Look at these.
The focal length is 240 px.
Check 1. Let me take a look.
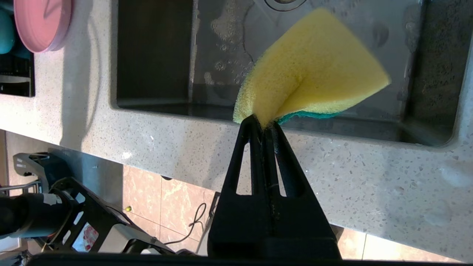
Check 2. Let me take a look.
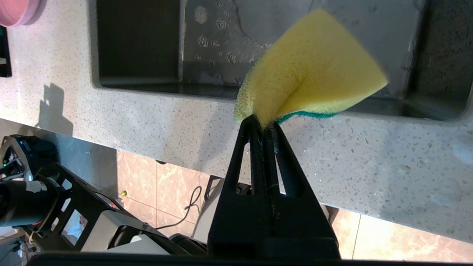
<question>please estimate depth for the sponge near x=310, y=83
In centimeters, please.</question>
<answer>roughly 12.6 centimeters</answer>
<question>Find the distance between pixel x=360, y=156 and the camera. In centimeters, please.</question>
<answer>roughly 23.8 centimeters</answer>
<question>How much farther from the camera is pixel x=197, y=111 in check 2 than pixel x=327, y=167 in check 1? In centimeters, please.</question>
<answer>4.4 centimeters</answer>
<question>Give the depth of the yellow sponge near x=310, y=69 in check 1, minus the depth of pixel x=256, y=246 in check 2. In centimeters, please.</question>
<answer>6.3 centimeters</answer>
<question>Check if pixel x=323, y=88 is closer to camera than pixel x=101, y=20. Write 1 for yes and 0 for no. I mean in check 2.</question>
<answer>1</answer>
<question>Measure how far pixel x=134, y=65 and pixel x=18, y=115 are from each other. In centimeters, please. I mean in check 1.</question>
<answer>roughly 41.7 centimeters</answer>
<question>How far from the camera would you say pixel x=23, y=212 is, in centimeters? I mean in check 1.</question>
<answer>roughly 44.9 centimeters</answer>
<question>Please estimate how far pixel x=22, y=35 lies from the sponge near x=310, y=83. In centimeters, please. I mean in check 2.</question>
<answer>roughly 63.5 centimeters</answer>
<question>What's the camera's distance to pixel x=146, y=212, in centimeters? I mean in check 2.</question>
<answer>roughly 172.7 centimeters</answer>
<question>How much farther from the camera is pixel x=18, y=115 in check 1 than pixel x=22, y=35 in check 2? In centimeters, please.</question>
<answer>13.6 centimeters</answer>
